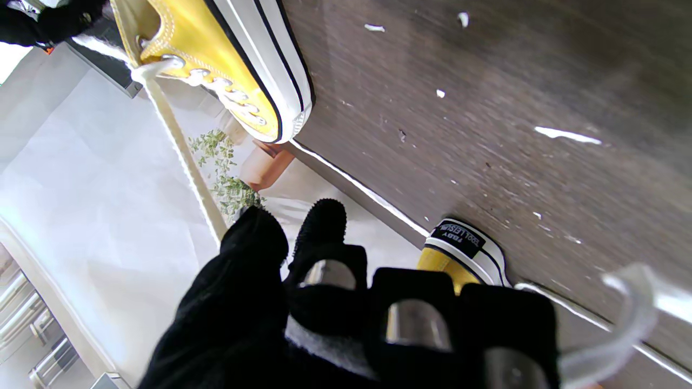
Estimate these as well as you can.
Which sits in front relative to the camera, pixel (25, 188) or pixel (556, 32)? pixel (556, 32)
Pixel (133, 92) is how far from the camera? 62.6 cm
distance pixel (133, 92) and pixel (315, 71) 61.8 cm
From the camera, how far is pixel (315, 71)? 19.8 cm
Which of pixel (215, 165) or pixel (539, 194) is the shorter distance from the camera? pixel (539, 194)
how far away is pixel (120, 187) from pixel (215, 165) 20.7 cm
